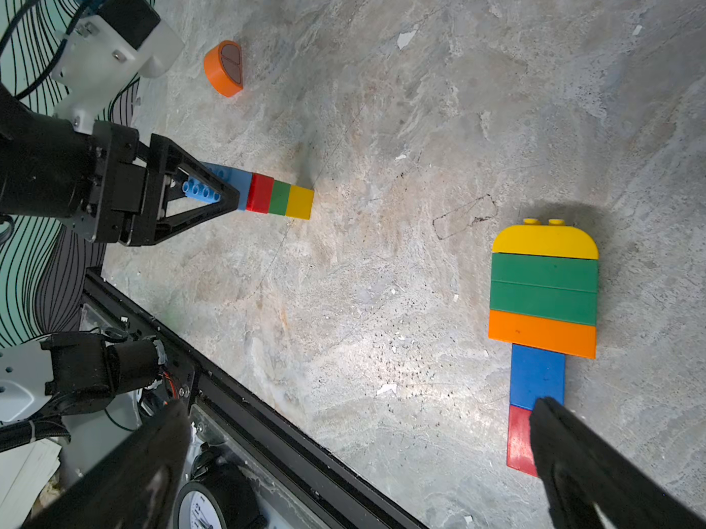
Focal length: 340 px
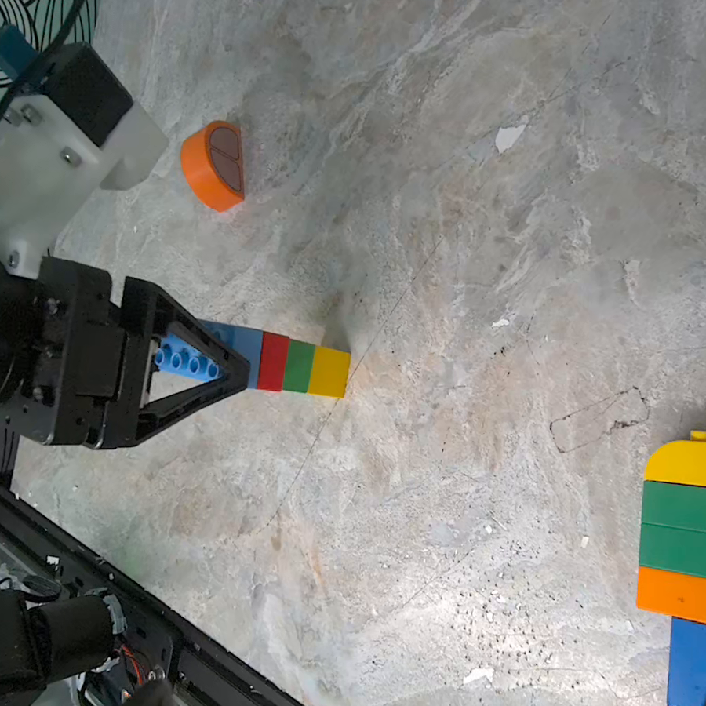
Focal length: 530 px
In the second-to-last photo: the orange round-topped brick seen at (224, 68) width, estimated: 4.9 centimeters
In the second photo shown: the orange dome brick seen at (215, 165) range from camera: 43.9 centimeters
